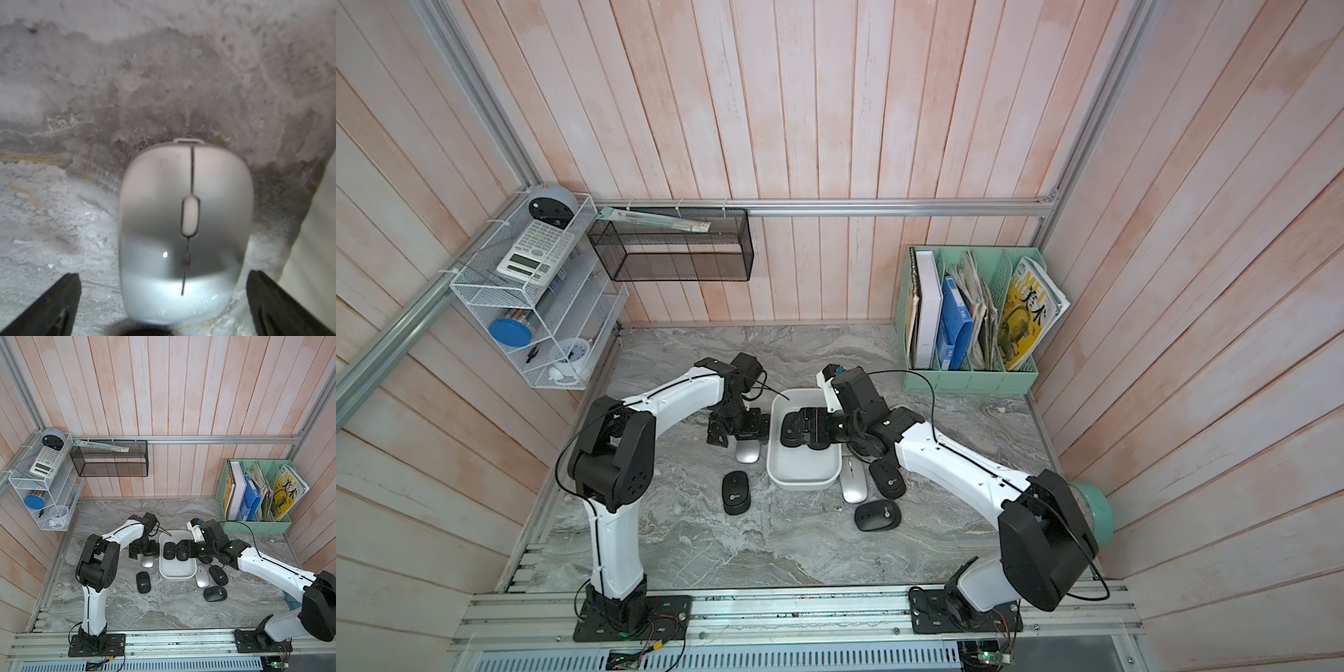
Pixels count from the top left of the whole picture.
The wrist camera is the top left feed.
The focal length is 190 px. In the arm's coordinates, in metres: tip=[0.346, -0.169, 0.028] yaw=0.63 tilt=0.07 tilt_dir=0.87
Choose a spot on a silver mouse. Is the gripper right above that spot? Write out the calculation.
Silver mouse: pixel (186, 220)
Going straight down, the gripper lands at: (163, 278)
Error right in the picture ≈ 0.008 m
Error up in the picture ≈ 0.040 m
Picture right, in the arm's axes = (cos(yaw), sin(yaw)) = (cos(0.63), sin(0.63)) = (0.808, 0.589)
Picture up, in the arm's axes = (-sin(yaw), cos(yaw)) = (-0.589, 0.808)
Move = error right · picture right + error up · picture up = 0.008 · (0.808, 0.589) + 0.040 · (-0.589, 0.808) = (-0.017, 0.037) m
New position = tip + move = (0.346, -0.169) + (-0.017, 0.037) = (0.329, -0.132) m
Length of the move = √((-0.017)² + 0.037²) = 0.041 m
Lined up (within 0.02 m)? 0.041 ≥ 0.02, so no
